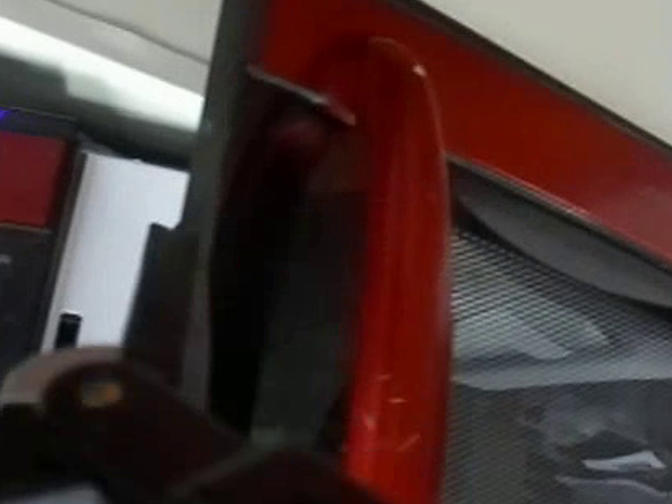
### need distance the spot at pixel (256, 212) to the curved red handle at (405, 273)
roughly 5 cm

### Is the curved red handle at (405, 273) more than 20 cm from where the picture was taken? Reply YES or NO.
YES

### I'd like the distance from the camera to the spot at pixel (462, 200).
roughly 36 cm

